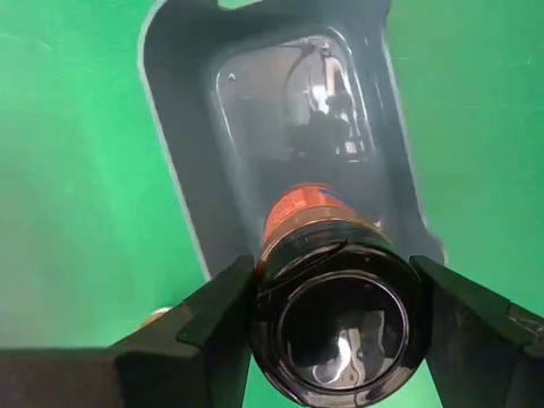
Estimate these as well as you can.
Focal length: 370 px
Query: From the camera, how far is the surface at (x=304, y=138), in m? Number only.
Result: 0.202
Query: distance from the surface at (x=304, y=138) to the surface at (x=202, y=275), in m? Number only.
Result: 0.104
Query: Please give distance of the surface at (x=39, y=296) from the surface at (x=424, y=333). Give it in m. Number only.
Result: 0.242
